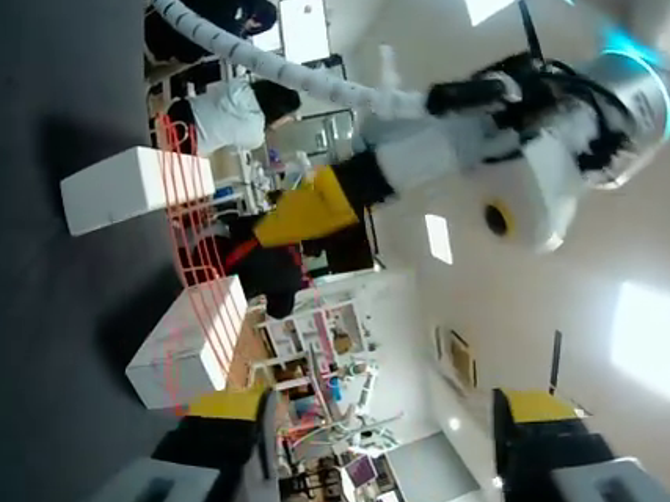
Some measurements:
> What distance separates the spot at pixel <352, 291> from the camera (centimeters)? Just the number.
516.8
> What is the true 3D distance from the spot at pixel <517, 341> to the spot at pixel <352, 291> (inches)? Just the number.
113.0
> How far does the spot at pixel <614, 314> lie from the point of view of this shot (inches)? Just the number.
57.2
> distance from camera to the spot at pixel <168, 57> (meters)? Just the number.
1.316
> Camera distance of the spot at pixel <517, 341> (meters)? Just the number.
2.682
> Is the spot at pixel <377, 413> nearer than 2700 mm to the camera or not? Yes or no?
No
